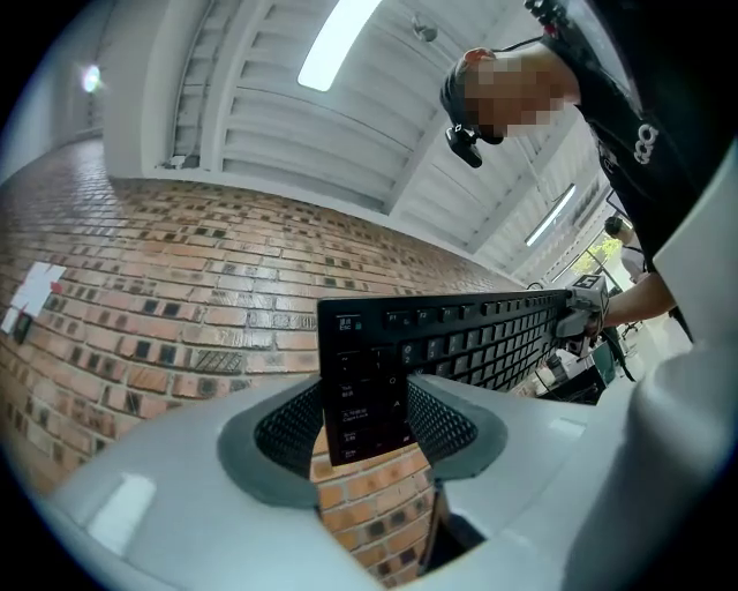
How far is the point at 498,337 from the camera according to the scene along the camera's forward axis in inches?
4.44

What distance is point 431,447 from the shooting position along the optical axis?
0.210ft

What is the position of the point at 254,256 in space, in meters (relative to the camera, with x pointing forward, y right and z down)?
(0.558, -0.411, -0.129)

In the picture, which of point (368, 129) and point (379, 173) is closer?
point (368, 129)

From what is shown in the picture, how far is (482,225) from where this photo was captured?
2.16 metres

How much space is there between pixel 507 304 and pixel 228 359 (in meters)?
0.51

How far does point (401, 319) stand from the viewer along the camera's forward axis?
9.5cm

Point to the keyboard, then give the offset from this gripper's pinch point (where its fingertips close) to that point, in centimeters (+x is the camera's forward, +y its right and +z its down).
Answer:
[460, 341], offset (-0.7, 5.2, -2.2)

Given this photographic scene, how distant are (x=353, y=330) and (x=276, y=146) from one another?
1.65m

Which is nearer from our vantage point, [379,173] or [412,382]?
[412,382]

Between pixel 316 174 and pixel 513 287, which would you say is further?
pixel 513 287

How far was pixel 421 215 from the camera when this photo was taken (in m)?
1.86

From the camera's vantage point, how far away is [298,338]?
17.62 inches

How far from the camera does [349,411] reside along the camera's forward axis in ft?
0.29

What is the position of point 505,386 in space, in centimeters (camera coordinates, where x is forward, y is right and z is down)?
(12.3, 12.5, 8.5)

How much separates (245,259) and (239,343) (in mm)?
316

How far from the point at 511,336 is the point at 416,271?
3.092 ft

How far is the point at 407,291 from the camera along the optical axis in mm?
839
